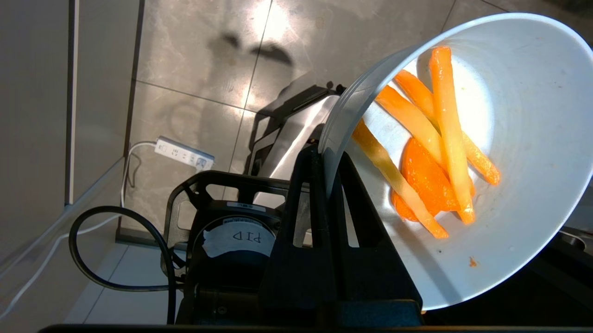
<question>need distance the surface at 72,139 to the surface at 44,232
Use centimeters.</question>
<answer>20.4</answer>
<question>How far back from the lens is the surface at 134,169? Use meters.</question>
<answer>1.145</answer>
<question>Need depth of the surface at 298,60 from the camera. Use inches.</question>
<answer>41.4</answer>
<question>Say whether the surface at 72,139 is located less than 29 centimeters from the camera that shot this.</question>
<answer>No.</answer>
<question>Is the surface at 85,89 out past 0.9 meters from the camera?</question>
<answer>No.</answer>
